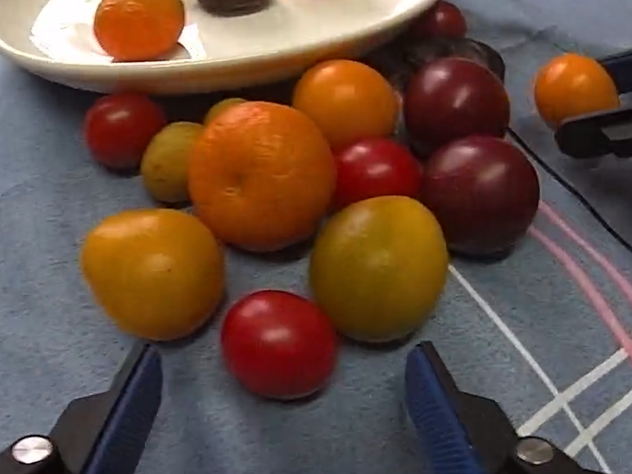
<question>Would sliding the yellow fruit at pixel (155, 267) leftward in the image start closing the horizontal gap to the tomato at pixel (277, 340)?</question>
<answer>no</answer>
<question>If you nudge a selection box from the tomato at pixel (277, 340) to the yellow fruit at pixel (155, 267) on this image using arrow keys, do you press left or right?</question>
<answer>left</answer>
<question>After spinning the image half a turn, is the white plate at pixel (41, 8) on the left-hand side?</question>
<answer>no</answer>
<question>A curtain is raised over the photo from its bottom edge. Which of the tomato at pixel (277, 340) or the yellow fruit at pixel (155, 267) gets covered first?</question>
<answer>the tomato</answer>
